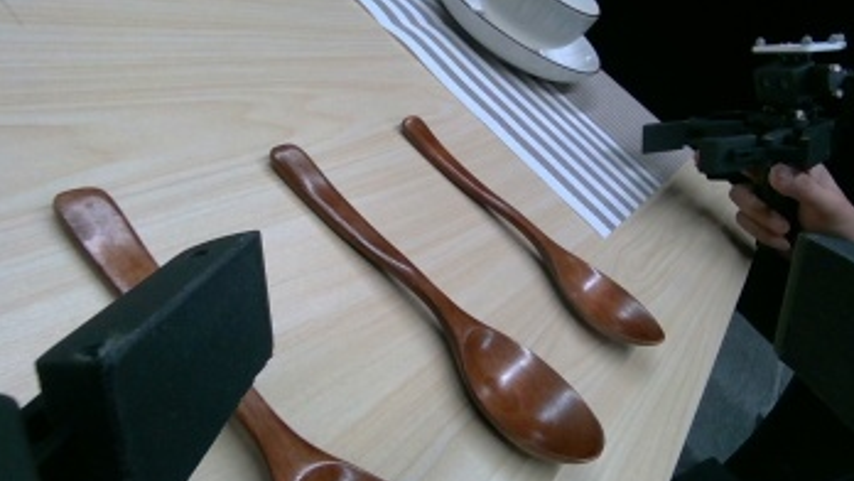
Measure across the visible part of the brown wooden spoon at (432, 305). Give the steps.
Actual size ≈ 18.0 cm
Endpoints: (274, 147), (586, 460)
Apparent size = √((586 − 274)² + (460 − 147)²) = 442 px
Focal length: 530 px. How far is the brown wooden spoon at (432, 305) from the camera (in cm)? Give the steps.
Distance from the camera = focal length × actual size ÷ apparent size = 530 × 18.0 ÷ 442 = 21.6 cm
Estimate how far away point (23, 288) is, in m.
0.151
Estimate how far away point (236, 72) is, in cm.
26.9
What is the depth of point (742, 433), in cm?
137.9
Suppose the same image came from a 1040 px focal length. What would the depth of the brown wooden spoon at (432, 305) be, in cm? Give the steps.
Distance from the camera = focal length × actual size ÷ apparent size = 1040 × 18.0 ÷ 442 = 42.4 cm
